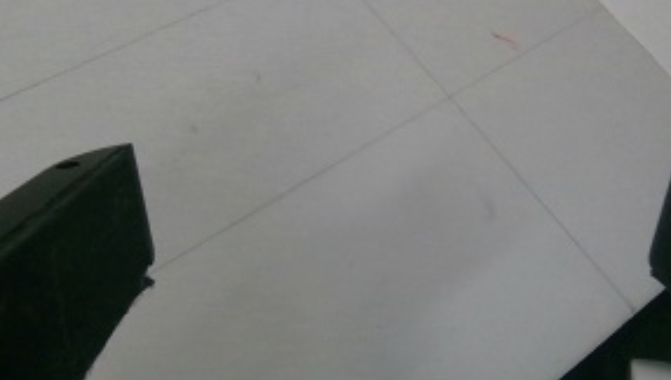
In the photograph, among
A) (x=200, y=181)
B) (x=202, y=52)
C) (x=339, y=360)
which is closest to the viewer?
(x=339, y=360)

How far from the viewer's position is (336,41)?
0.218m

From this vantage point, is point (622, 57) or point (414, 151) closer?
point (414, 151)

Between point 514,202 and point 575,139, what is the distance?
4.1cm

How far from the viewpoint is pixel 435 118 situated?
20.3 cm

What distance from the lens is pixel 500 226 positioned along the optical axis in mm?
184

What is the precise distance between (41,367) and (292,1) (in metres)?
0.193

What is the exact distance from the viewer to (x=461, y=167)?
0.194 metres

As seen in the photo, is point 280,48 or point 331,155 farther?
point 280,48

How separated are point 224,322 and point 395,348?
0.186 feet

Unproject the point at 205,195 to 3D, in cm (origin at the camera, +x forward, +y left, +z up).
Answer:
(18.6, 4.6, -0.2)

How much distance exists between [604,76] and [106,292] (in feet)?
0.701

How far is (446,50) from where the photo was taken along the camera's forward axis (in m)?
0.218

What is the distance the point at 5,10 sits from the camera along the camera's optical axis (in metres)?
0.218

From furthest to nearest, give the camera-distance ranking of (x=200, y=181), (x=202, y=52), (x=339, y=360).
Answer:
1. (x=202, y=52)
2. (x=200, y=181)
3. (x=339, y=360)

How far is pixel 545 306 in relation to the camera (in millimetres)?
172

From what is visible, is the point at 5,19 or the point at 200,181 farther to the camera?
the point at 5,19

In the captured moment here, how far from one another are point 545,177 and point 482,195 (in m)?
0.028

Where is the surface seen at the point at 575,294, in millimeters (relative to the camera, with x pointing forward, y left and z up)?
(174, -85, -37)

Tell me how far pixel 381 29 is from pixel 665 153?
0.422 ft

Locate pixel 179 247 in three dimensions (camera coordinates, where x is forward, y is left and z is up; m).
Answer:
(0.177, 0.053, -0.020)

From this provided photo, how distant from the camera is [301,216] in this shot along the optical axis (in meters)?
0.183

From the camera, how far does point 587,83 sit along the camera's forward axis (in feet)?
0.700
